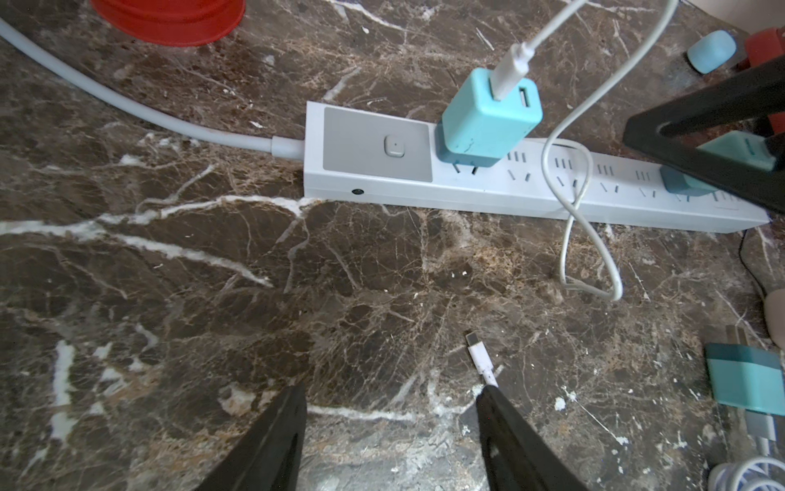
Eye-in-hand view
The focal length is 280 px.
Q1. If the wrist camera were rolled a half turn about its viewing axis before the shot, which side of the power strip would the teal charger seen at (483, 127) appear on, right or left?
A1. Left

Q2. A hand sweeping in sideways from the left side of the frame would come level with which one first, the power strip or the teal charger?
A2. The power strip

